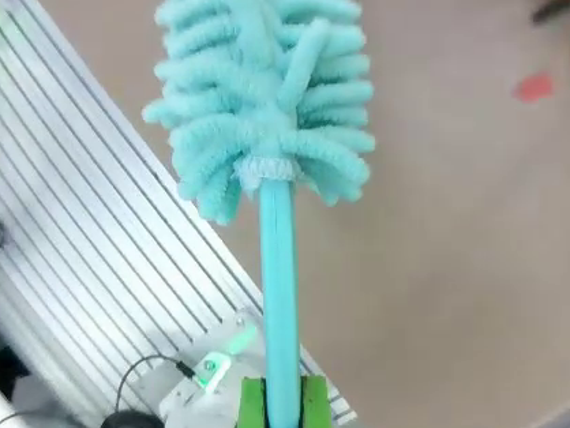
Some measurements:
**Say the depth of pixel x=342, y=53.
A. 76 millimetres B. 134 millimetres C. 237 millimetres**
B

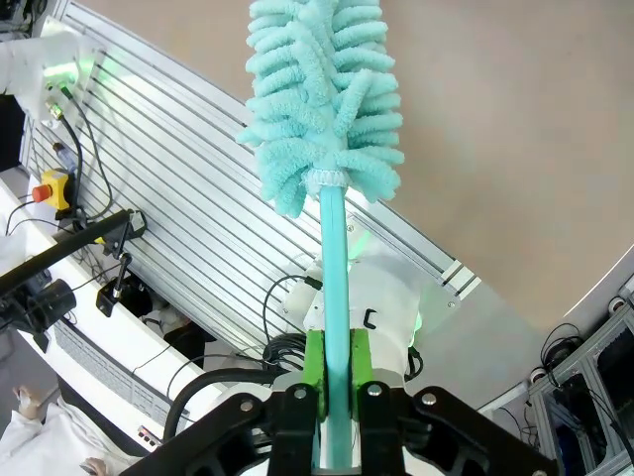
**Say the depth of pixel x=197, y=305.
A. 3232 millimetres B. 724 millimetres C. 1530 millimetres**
B

